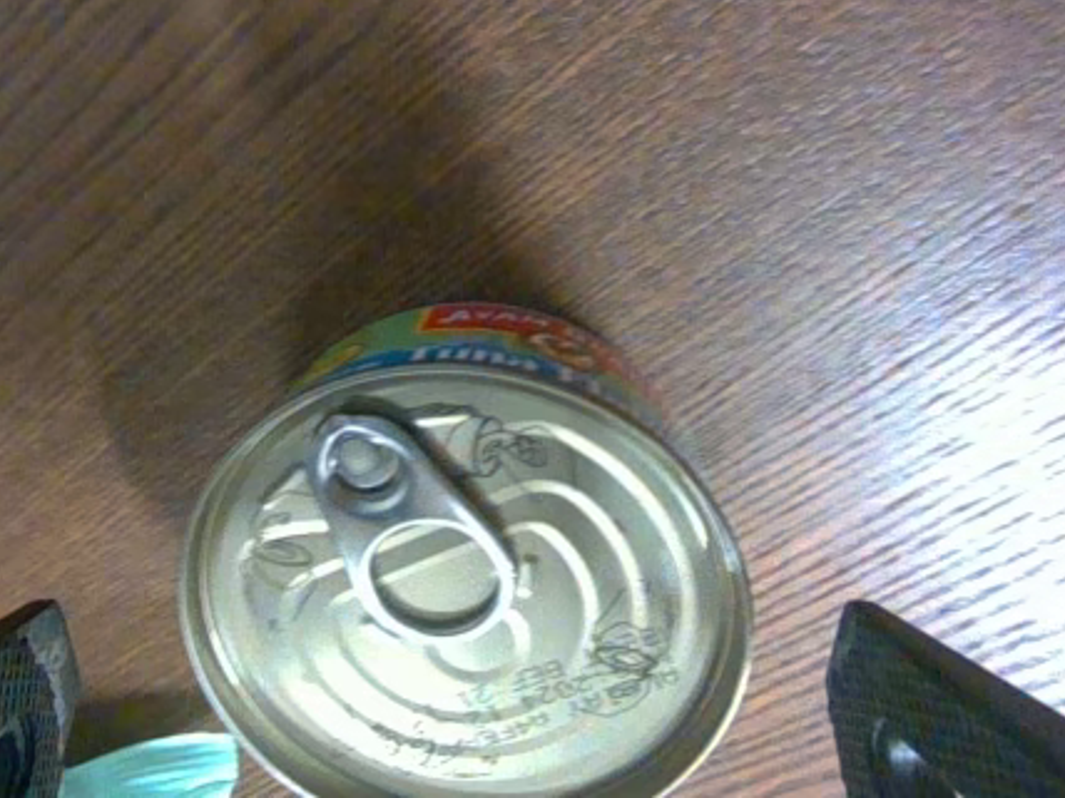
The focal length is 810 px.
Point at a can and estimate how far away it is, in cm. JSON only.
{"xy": [466, 585], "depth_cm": 10.4}
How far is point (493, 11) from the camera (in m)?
0.11
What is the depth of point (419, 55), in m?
0.11
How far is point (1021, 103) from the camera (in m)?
0.11
